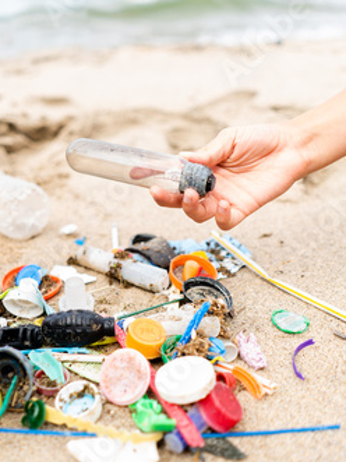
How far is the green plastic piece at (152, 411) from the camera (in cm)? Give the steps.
Edges: (140, 398), (169, 431)
True size ≈ 2.9 cm
Size in pixels = sqrt((169 - 140)^2 + (431 - 398)^2) = 44 px
Focal length ≈ 530 px
Depth = focal length * true size / size in pixels = 530 * 2.9 / 44 = 34.9 cm
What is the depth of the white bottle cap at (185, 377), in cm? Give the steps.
Edges: (154, 381), (216, 381)
True size ≈ 4.1 cm
Size in pixels = 216 - 154 = 62 px
Depth = focal length * true size / size in pixels = 530 * 4.1 / 62 = 35.0 cm
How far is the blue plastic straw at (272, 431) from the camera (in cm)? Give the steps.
Edges: (202, 436), (341, 427)
True size ≈ 9.0 cm
Size in pixels = sqrt((341 - 202)^2 + (436 - 427)^2) = 139 px
Depth = focal length * true size / size in pixels = 530 * 9.0 / 139 = 34.3 cm
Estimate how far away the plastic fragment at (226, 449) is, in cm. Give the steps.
Edges: (205, 443), (246, 456)
True size ≈ 2.7 cm
Size in pixels = sqrt((246 - 205)^2 + (456 - 443)^2) = 43 px
Depth = focal length * true size / size in pixels = 530 * 2.7 / 43 = 33.3 cm
